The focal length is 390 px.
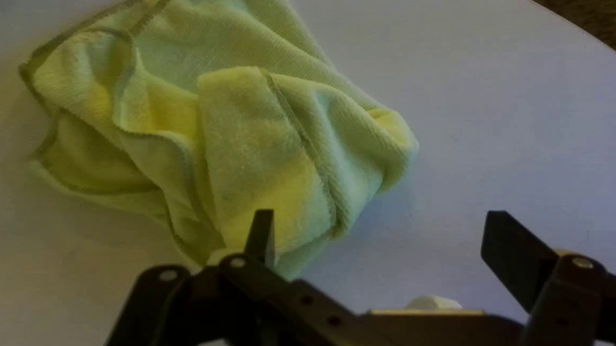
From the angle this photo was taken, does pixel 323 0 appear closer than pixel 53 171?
No

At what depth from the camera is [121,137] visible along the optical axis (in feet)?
0.68

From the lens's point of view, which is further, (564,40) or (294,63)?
(564,40)

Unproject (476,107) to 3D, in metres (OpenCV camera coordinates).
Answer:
(0.128, -0.050, 0.298)

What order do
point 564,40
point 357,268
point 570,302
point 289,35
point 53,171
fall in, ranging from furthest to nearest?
1. point 564,40
2. point 357,268
3. point 289,35
4. point 53,171
5. point 570,302

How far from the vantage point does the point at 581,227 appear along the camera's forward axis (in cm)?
31.6

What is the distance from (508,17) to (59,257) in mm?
358

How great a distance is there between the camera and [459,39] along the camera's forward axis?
29.4 cm

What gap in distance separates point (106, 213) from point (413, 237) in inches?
8.24

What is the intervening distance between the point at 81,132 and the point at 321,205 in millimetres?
151

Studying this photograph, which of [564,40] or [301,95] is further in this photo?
[564,40]

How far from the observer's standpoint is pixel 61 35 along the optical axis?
23.4cm

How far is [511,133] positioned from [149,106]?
10.30 inches

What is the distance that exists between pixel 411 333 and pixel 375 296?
200 millimetres

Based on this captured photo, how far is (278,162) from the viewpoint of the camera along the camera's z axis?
200 mm

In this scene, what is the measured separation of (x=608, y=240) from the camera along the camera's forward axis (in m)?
0.32

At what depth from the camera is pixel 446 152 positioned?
0.29 meters

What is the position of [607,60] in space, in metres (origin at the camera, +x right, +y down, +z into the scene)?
(0.244, -0.092, 0.319)

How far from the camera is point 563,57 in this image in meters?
0.31

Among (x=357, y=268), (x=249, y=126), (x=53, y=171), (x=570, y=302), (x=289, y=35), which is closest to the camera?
(x=570, y=302)

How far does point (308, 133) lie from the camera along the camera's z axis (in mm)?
202

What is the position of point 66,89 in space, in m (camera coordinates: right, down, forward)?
(-0.134, -0.047, 0.216)
